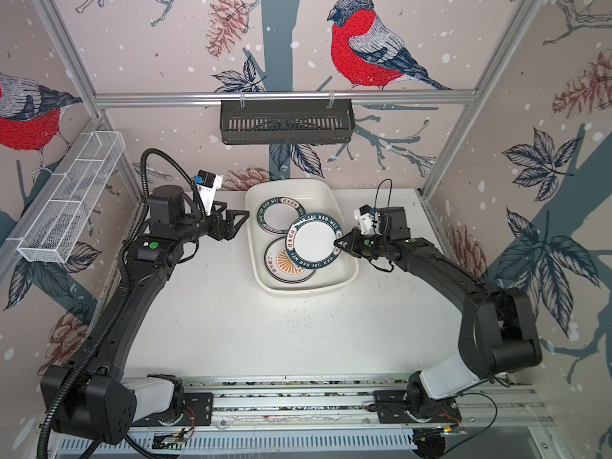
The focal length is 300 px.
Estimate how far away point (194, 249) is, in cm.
67.2
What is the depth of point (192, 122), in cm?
103.6
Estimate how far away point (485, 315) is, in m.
0.46
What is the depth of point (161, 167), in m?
1.18
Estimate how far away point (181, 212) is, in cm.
59.0
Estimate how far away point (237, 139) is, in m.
0.93
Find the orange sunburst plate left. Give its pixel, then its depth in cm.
(280, 265), 99.7 cm
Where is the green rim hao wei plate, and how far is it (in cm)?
(275, 214), 115.9 cm
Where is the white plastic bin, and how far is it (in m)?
(294, 226), 0.959 m
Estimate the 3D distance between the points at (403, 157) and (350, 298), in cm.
59.3
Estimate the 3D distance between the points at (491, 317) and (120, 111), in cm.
111.3
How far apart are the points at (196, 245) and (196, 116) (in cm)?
54.3
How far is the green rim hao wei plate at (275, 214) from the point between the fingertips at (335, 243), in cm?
32.3
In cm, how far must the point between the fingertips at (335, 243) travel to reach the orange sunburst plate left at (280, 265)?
20.4
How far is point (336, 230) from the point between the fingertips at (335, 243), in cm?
3.9
